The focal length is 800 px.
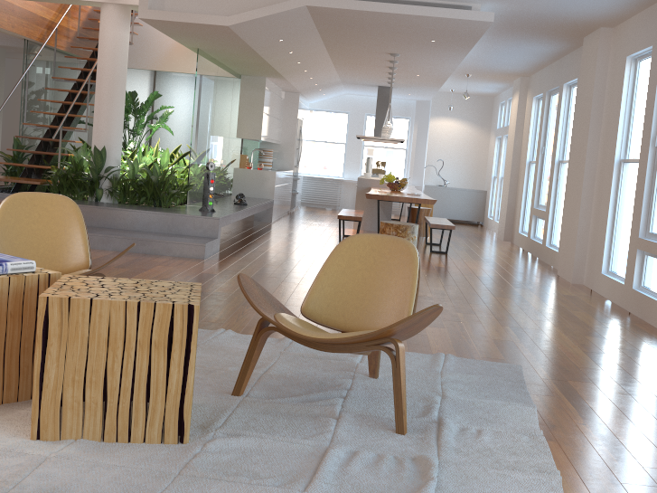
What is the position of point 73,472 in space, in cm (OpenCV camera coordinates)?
(-82, 73, 263)

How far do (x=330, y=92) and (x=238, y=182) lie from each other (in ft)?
14.2

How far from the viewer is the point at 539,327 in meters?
5.85

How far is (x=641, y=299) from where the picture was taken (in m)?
6.65

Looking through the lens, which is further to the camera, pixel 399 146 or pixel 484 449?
pixel 399 146

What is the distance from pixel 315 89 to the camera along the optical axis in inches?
587

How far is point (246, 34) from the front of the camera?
8.34m

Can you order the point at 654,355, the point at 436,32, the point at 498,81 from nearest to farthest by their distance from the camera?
the point at 654,355 < the point at 436,32 < the point at 498,81

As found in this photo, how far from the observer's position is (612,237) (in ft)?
25.6

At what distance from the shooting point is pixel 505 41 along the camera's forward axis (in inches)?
379

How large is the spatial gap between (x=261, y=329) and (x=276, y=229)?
26.9 ft

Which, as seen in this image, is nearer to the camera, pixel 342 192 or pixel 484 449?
pixel 484 449

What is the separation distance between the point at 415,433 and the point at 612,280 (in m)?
4.83

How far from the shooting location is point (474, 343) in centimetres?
511

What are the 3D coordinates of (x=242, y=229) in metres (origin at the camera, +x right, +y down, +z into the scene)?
(-1.20, -0.24, 11.25)

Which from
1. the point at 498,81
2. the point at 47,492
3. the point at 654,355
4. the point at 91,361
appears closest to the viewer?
the point at 47,492

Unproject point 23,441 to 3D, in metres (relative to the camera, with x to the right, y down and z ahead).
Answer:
(-1.06, 0.68, 2.85)

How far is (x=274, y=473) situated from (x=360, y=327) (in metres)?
1.12

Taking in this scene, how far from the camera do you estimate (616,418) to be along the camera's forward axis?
373cm

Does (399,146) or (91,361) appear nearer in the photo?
(91,361)

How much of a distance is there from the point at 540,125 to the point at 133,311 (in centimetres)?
967

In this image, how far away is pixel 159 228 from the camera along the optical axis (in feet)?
27.8

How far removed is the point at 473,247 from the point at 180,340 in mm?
9108
